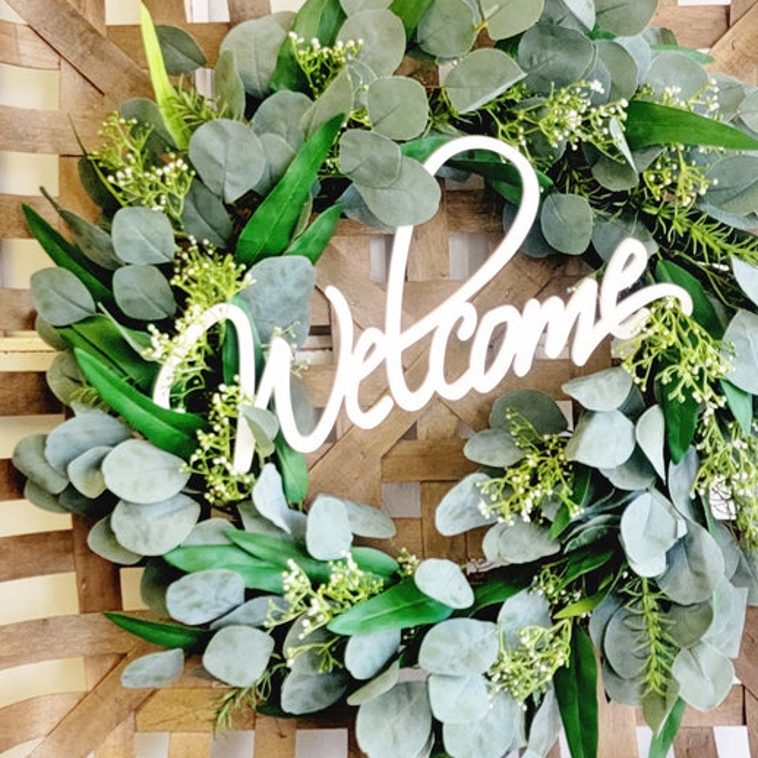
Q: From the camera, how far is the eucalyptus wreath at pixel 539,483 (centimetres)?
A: 94.7 centimetres
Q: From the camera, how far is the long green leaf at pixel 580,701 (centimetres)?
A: 95.1 centimetres
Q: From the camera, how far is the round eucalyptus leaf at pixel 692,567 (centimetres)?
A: 93.9 centimetres
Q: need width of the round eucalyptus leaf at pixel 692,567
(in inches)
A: 2.1 inches
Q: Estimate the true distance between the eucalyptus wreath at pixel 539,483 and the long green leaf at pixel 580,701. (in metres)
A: 0.155 metres
